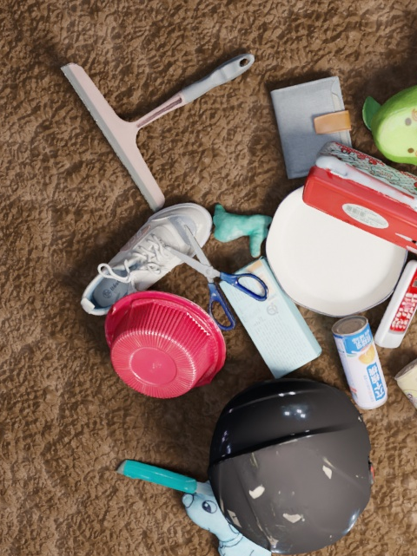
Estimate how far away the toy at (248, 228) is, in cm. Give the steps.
Opposite edges: (212, 219), (268, 232)
Real size ≈ 8.5 cm
Apparent size = √((268 - 212)² + (232 - 219)²) = 57 px
Focal length ≈ 800 px
Distance from the camera = focal length · real size / apparent size = 800 · 8.5 / 57 = 119.3 cm
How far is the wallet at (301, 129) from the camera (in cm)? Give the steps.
Opposite edges: (285, 86), (304, 177)
Real size ≈ 13.4 cm
Apparent size = √((304 - 285)² + (177 - 86)²) = 93 px
Distance from the camera = focal length · real size / apparent size = 800 · 13.4 / 93 = 115.3 cm
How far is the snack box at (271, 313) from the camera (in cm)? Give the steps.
Opposite edges: (240, 268), (300, 368)
Real size ≈ 17.5 cm
Apparent size = √((300 - 240)² + (368 - 268)²) = 117 px
Distance from the camera = focal length · real size / apparent size = 800 · 17.5 / 117 = 119.7 cm
